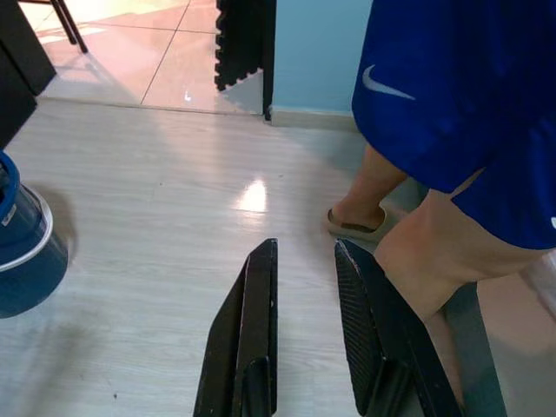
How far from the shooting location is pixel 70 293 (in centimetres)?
79.3

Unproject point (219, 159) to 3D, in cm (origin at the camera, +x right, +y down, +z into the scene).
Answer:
(-16.9, -13.0, 99.9)

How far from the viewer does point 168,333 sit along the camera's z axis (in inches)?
29.76

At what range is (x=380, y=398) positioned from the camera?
0.07 metres

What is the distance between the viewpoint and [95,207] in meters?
0.90

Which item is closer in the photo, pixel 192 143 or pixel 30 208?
pixel 30 208

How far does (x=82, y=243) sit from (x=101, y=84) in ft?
1.84

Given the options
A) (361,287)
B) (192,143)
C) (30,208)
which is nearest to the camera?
(361,287)

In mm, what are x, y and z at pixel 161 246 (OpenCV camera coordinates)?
(-287, 99, 859)

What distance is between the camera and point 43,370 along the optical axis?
0.71 metres

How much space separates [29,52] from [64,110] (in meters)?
0.17

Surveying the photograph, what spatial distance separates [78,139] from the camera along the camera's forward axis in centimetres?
101.0

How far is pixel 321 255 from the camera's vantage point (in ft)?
2.84

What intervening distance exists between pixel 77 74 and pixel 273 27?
70.6cm

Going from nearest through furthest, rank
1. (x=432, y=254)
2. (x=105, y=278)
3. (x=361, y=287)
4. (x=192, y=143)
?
(x=361, y=287) → (x=432, y=254) → (x=105, y=278) → (x=192, y=143)

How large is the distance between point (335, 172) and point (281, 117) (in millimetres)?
235

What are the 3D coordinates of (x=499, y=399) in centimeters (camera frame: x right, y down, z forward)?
(35.4, 31.2, 57.3)

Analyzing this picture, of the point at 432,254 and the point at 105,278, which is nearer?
the point at 432,254

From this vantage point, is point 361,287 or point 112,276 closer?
point 361,287

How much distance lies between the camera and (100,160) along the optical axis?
977 mm

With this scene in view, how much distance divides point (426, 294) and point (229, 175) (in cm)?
63.5

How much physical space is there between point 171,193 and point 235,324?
0.91 meters

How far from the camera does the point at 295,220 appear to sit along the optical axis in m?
0.91
